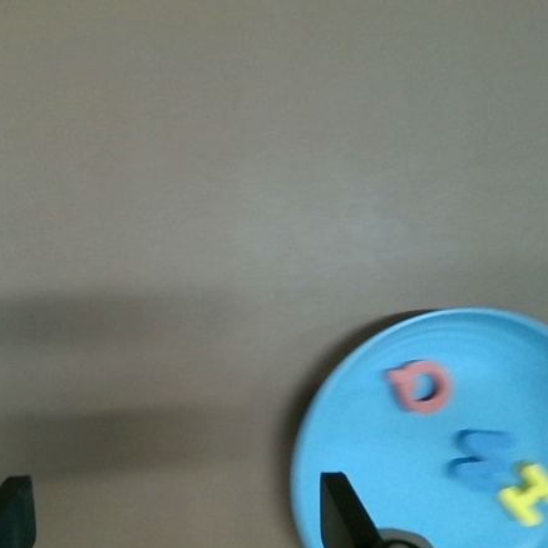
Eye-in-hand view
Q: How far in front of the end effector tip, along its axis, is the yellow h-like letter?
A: 12.4 cm
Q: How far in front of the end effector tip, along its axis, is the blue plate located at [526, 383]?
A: 13.1 cm
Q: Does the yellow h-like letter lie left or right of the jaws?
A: Right
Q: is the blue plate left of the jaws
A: No
